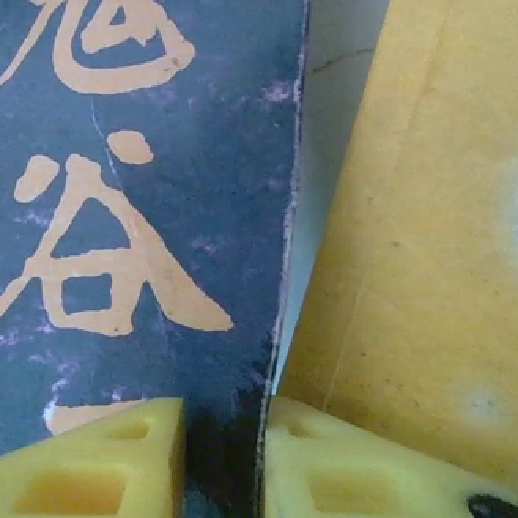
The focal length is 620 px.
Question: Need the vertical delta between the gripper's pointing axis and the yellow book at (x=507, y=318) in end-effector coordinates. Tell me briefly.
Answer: Offset is 1.0 in up.

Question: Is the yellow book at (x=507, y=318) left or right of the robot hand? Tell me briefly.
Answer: Looks like right.

